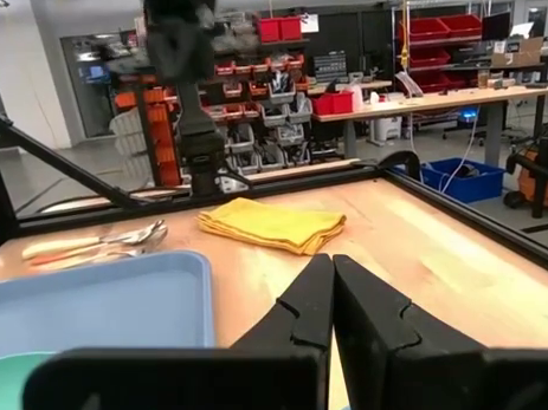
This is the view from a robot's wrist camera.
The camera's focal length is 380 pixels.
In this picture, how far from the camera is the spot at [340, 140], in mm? Somewhere near 2738 millimetres.
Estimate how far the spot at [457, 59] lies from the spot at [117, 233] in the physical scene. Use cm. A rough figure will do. Roughly 404 centimetres.
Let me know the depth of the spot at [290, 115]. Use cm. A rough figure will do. 206 centimetres.
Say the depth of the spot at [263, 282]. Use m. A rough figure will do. Looks like 0.45 metres.
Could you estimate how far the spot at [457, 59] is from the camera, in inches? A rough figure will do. Maybe 147 inches.
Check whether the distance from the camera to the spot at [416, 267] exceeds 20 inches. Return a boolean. false
